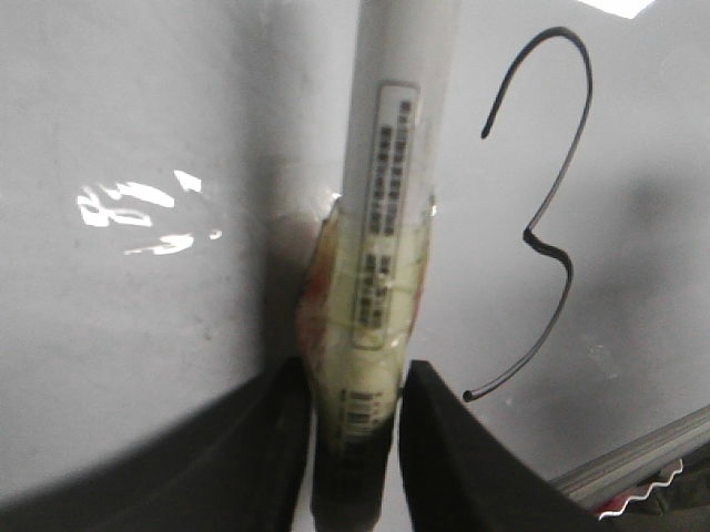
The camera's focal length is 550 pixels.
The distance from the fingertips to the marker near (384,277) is five centimetres.
